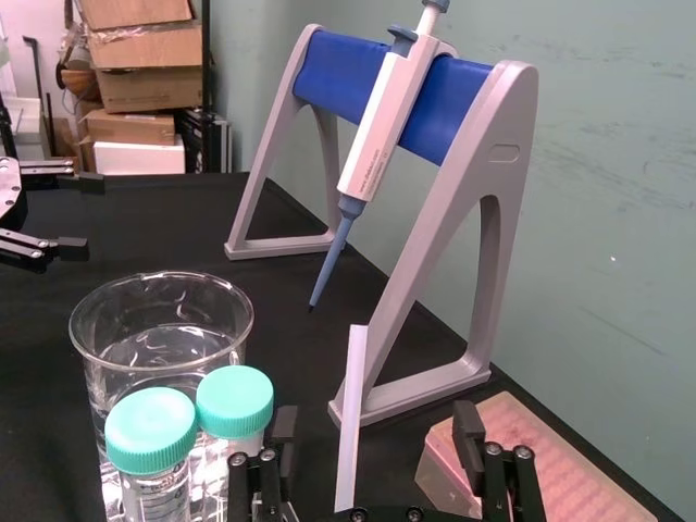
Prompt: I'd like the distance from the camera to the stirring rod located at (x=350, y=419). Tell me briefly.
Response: Estimated at 15.9 cm.

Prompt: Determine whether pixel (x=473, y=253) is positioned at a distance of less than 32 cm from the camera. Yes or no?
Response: No.

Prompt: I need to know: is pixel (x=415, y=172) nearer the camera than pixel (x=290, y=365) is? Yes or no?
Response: No.

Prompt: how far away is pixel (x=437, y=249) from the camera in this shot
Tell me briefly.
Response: Approximately 28.8 cm.

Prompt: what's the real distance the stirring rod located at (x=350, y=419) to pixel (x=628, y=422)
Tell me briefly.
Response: 61.5 cm

